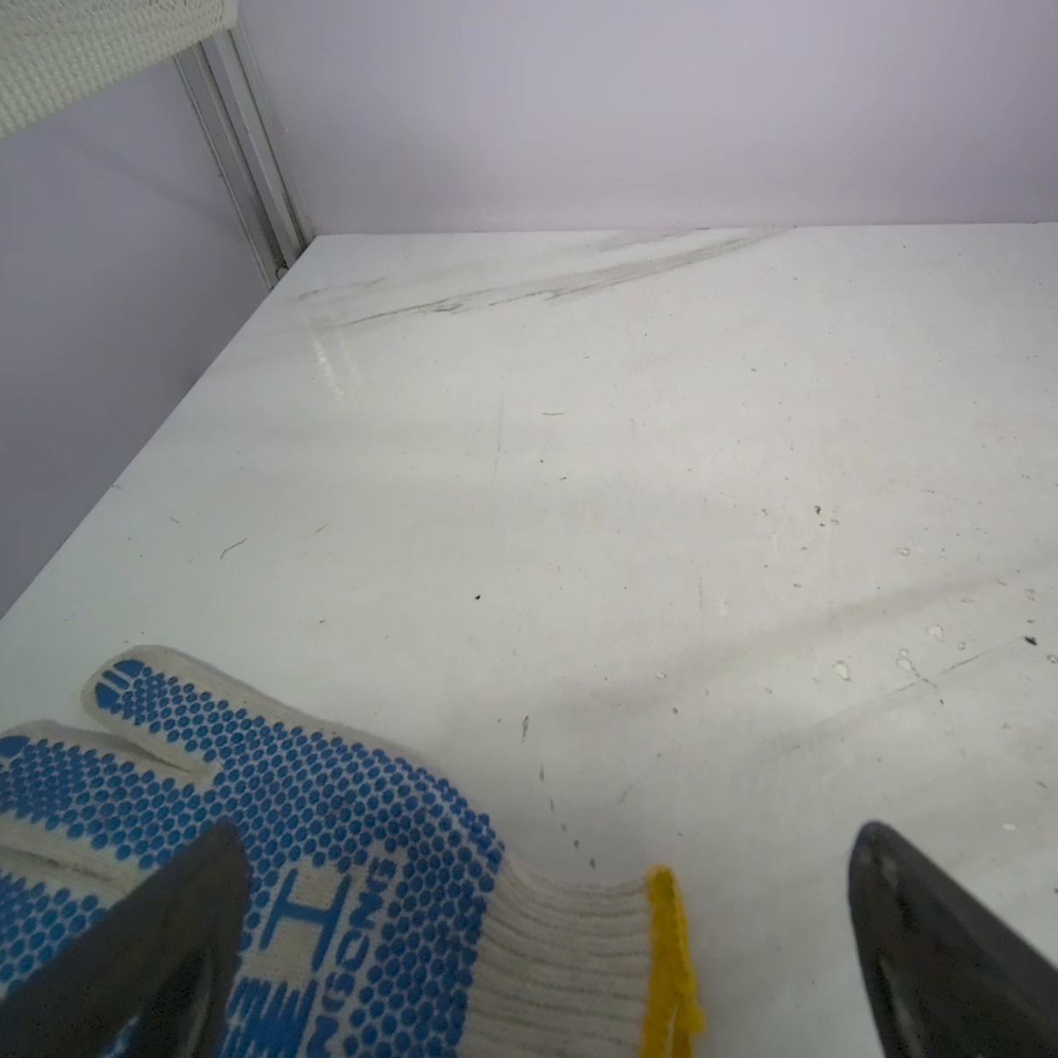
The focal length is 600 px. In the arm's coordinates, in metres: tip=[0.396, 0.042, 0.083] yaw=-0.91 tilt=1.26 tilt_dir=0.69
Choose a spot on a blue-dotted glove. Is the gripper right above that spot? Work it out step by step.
Blue-dotted glove: pixel (413, 945)
Spot straight below the gripper: (573, 953)
Gap right in the picture ≈ -0.037 m
Gap up in the picture ≈ 0.003 m
Picture right, in the arm's axes = (cos(yaw), sin(yaw)) = (cos(-0.91), sin(-0.91)) = (0.614, -0.790)
Picture up, in the arm's axes = (-sin(yaw), cos(yaw)) = (0.790, 0.614)
Move = gap right * picture right + gap up * picture up = -0.037 * (0.614, -0.790) + 0.003 * (0.790, 0.614) = (-0.020, 0.031) m
New position = tip + move = (0.396, 0.042) + (-0.020, 0.031) = (0.376, 0.073) m
Distance to move = sqrt((-0.020)^2 + 0.031^2) = 0.037 m
Lined up (within 0.02 m)? 0.037 >= 0.02, so no
